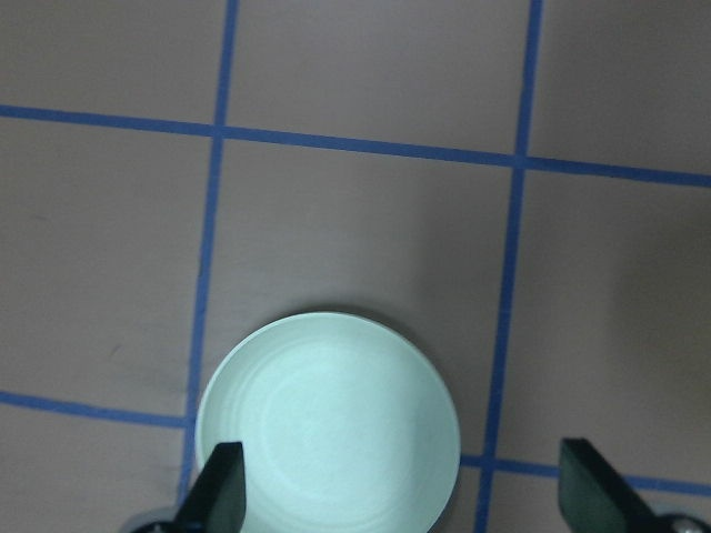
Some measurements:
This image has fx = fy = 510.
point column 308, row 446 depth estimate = 41.4 centimeters
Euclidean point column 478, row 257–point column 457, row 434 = 13.8 centimeters
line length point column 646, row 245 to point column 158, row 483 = 43.8 centimeters
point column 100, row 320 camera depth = 42.4 centimeters
